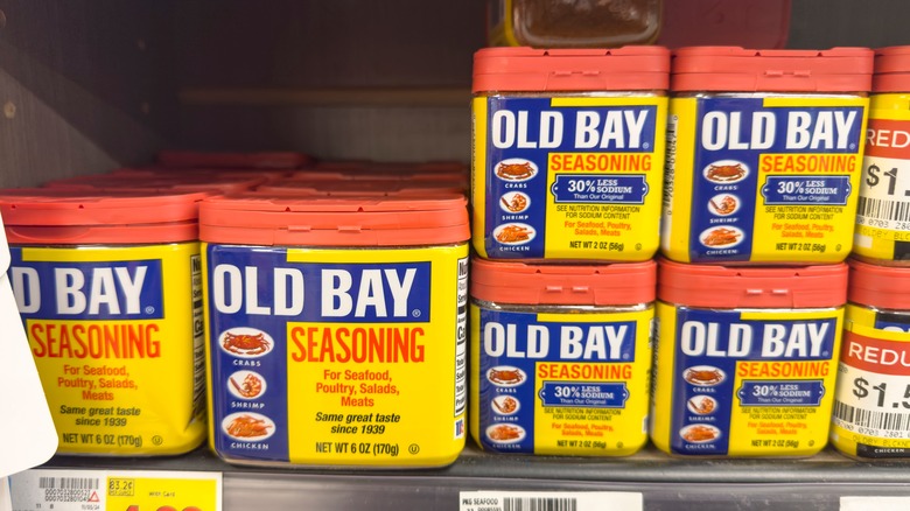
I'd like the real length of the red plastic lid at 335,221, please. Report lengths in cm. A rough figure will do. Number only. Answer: 8
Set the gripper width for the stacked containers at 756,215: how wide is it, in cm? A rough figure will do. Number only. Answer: 6
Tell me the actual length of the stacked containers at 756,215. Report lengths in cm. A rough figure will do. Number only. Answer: 13
